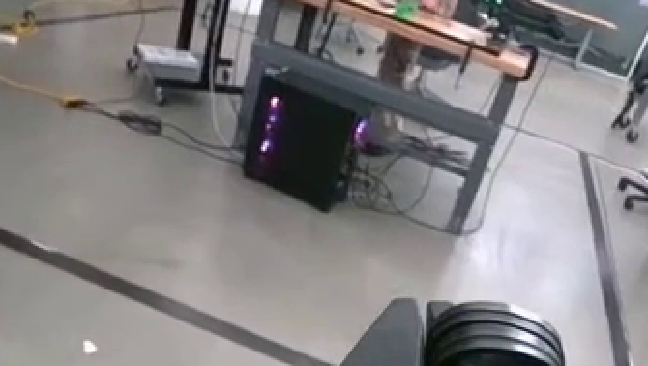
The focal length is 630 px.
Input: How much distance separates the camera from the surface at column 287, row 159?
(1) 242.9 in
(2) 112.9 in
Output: (2)
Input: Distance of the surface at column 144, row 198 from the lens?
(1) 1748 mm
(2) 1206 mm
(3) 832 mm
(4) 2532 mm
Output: (4)
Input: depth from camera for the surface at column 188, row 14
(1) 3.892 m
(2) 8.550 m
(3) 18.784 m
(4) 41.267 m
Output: (1)
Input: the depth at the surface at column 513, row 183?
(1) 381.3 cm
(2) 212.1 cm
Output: (1)
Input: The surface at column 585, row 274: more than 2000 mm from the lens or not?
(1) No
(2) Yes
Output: (2)
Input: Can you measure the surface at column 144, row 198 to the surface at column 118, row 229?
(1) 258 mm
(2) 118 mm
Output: (1)
